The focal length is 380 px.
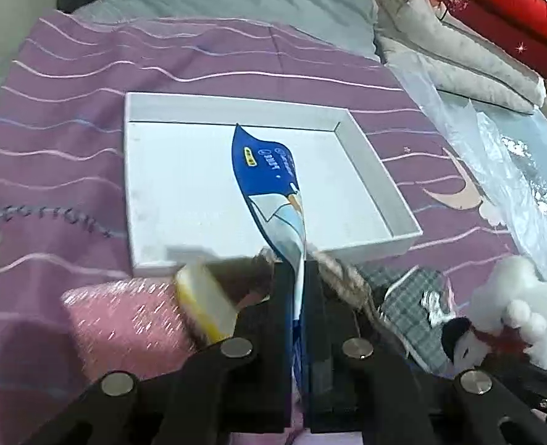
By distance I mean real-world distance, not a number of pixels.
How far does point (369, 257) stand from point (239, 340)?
0.269 metres

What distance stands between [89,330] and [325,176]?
0.953 feet

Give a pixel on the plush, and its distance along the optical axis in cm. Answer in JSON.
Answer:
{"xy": [520, 305], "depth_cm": 13.5}

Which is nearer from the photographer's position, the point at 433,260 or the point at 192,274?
the point at 192,274

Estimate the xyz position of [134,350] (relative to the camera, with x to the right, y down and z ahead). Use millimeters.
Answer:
(-85, 80, 214)

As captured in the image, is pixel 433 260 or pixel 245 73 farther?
pixel 245 73

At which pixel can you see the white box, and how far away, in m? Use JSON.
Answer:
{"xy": [246, 107], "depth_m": 0.395}

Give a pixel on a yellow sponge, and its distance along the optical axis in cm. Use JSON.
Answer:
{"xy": [203, 296], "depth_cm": 21.4}

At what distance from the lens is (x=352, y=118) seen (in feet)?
1.431

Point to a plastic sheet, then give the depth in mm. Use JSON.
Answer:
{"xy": [510, 191], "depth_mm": 595}

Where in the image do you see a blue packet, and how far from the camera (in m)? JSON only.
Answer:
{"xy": [270, 186], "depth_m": 0.134}

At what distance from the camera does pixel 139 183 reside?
0.327 meters

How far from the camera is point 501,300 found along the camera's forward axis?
143 millimetres

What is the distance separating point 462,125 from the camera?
578mm

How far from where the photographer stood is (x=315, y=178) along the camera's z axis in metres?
0.407

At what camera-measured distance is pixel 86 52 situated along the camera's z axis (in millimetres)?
386

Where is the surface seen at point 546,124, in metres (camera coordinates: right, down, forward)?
(0.891, -0.295, 0.976)

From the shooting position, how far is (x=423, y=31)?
73.3 centimetres

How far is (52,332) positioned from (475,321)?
240mm

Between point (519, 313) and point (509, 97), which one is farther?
point (509, 97)

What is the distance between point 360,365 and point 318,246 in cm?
27.3

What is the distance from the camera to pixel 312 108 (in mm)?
426
